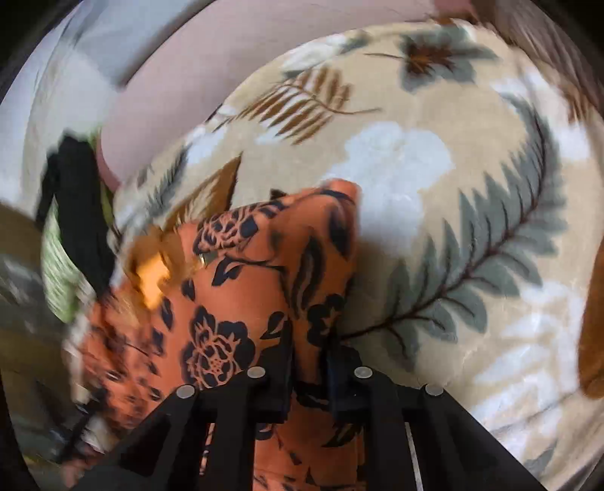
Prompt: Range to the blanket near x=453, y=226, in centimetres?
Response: 10.9 centimetres or so.

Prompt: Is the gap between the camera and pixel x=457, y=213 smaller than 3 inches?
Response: no

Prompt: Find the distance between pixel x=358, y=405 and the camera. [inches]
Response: Depth: 2.6 inches.

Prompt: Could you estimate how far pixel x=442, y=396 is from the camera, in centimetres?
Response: Roughly 6.1 centimetres.

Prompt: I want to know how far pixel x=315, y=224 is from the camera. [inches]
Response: It's about 4.2 inches away.

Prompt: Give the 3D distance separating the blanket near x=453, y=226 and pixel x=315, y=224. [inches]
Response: About 3.1 inches apart.

